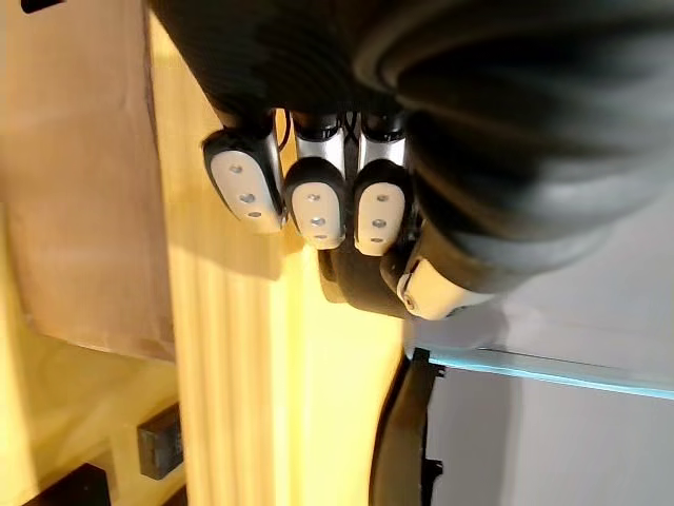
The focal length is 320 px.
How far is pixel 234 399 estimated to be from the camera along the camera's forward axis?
14.6cm

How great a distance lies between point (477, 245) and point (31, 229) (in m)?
0.507

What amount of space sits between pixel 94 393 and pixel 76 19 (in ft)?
1.805

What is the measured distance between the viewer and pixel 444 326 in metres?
0.877

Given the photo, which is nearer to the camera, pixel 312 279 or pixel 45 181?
pixel 312 279

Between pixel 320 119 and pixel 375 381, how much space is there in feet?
0.826

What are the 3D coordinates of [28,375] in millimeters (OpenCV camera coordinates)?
(-463, 164, 456)

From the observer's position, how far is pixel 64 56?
31.6cm

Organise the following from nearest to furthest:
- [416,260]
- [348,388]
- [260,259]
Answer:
[416,260], [260,259], [348,388]

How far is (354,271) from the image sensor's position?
165 mm

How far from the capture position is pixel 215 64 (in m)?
0.070

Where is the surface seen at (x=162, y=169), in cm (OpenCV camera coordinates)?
(-8.1, -4.0, 13.9)

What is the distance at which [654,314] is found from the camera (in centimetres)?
75.4

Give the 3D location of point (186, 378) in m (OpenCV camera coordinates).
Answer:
(-0.077, 0.055, 0.151)

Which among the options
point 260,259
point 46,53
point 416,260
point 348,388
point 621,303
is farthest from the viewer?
point 621,303

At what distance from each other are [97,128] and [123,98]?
45mm

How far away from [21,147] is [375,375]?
1.520 feet

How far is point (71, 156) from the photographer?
33.5 centimetres

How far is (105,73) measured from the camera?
30.5 centimetres

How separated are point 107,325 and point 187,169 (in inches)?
12.92

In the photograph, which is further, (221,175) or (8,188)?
(8,188)

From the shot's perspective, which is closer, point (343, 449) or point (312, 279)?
point (312, 279)

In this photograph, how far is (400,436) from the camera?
0.911 feet
